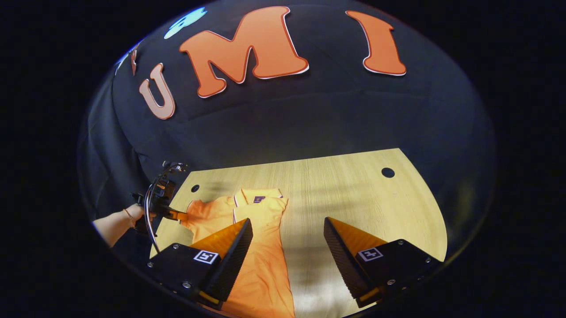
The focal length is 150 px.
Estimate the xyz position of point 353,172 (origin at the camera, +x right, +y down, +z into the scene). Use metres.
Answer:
(0.247, 0.039, 0.461)

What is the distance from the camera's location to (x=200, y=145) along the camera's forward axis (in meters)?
0.58

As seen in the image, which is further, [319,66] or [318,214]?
[318,214]

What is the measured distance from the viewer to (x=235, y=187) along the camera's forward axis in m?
0.55

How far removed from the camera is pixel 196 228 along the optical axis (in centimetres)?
38.5

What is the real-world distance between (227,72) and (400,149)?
734 mm

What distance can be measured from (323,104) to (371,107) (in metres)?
0.16

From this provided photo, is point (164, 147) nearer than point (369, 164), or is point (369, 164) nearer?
point (369, 164)

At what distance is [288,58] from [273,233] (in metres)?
0.53

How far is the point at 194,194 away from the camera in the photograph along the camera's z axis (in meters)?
0.56

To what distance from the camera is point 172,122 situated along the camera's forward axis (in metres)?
0.47

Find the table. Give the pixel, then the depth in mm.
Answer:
(353, 190), 402 mm

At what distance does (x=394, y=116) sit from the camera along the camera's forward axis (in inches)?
13.72

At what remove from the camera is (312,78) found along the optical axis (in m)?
0.31

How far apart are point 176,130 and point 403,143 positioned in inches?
39.90

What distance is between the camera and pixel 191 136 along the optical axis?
1.744 feet

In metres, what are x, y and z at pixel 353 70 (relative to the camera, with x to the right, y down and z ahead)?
(0.186, -0.280, 0.266)

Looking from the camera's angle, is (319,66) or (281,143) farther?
(281,143)
